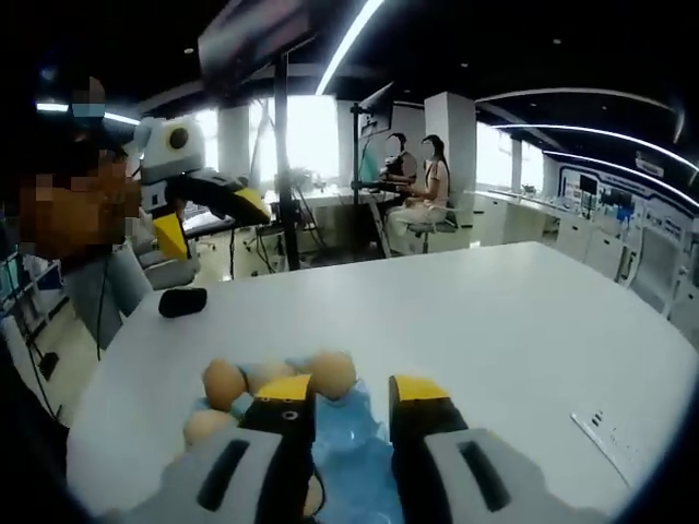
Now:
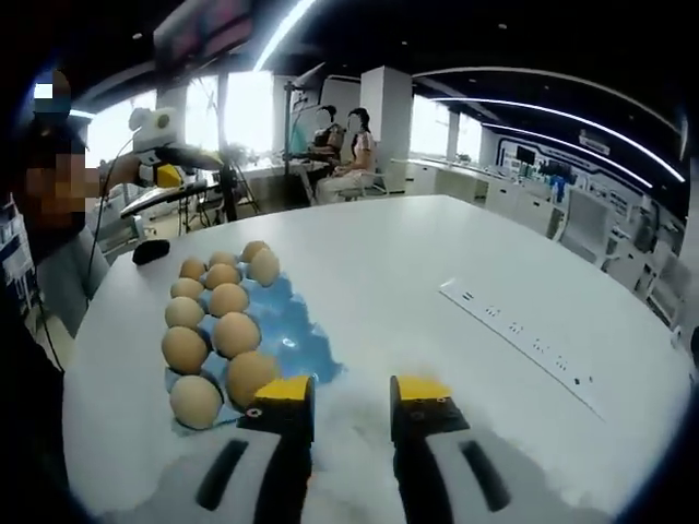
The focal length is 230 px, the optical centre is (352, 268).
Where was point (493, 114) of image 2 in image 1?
[553, 140]
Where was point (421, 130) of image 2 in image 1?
[486, 160]
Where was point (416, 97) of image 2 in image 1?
[480, 125]
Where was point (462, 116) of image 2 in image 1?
[524, 143]
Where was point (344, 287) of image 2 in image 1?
hidden
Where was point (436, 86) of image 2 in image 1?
[498, 113]
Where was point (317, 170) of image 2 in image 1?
[387, 201]
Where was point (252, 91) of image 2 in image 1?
[316, 114]
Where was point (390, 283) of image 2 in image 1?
[521, 409]
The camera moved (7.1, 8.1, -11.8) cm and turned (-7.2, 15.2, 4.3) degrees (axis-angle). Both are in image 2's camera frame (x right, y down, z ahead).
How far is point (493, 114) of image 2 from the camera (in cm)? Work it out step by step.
Match in image 1: (553, 140)
Lens distortion: too large to triangulate
Depth by eye ~ 448.3 cm
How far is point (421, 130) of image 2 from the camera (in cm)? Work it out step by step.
Match in image 1: (486, 160)
Lens distortion: too large to triangulate
Depth by eye ~ 465.2 cm
